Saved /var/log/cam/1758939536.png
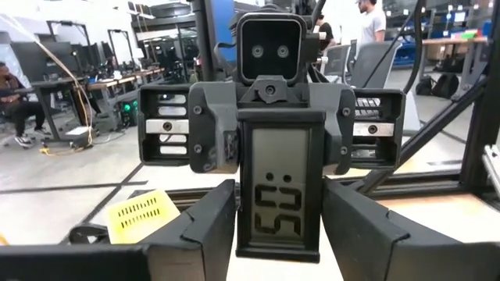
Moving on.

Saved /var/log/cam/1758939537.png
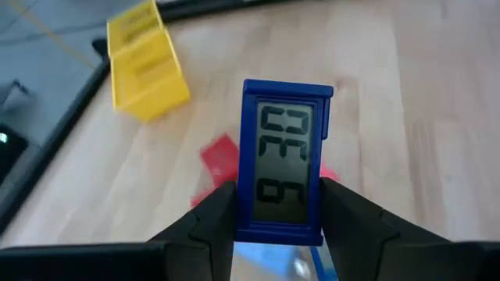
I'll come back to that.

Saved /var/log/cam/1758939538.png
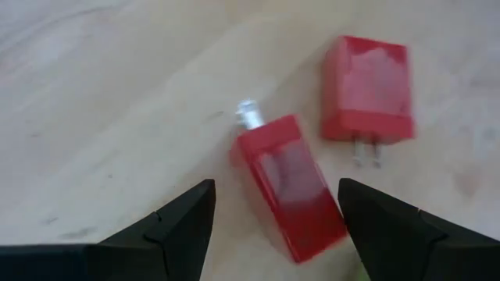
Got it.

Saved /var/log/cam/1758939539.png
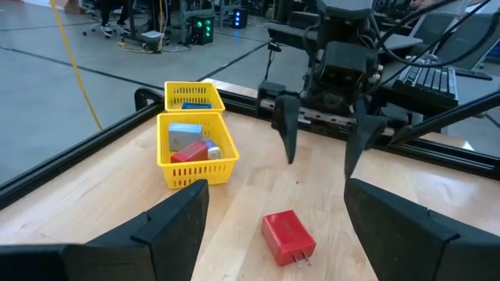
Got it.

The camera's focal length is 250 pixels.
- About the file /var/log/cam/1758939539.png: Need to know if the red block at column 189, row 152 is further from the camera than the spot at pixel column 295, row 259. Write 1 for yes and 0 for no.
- 1
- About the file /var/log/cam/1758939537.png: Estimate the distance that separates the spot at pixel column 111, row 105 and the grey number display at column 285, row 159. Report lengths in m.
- Around 0.47 meters.
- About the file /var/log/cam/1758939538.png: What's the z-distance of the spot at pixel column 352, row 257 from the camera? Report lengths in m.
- Around 0.14 meters.
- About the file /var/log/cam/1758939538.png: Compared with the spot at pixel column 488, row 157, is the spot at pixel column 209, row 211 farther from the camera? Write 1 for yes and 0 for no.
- 0
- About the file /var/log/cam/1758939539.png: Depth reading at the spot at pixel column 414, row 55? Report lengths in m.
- About 1.02 meters.
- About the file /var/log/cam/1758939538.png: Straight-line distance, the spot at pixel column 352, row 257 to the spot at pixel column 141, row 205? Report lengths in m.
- approx 0.12 meters
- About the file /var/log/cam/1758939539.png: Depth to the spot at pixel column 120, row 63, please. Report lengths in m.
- 3.35 meters or so.
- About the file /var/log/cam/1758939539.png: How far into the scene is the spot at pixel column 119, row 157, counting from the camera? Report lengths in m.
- It's 0.42 meters away.
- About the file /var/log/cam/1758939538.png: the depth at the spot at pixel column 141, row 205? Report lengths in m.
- I'd say 0.13 meters.
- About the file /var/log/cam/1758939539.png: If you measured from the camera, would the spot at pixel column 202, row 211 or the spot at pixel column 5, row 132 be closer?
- Pretty sure it's the spot at pixel column 202, row 211.
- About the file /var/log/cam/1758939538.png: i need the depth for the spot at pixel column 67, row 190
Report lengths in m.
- Roughly 0.12 meters.
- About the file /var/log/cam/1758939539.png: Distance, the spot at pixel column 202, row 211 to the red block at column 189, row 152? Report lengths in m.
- Best guess: 0.30 meters.
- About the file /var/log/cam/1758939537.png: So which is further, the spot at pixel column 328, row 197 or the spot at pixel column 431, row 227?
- The spot at pixel column 431, row 227.
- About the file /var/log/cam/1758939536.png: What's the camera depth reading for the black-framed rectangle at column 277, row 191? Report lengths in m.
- That's 0.10 meters.
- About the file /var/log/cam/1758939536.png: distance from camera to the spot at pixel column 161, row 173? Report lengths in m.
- About 2.74 meters.
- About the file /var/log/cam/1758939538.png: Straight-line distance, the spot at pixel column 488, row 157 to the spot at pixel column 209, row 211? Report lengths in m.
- Somewhere around 0.19 meters.
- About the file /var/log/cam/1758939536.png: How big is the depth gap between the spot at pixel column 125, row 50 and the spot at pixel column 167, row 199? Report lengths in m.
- Just about 4.50 meters.
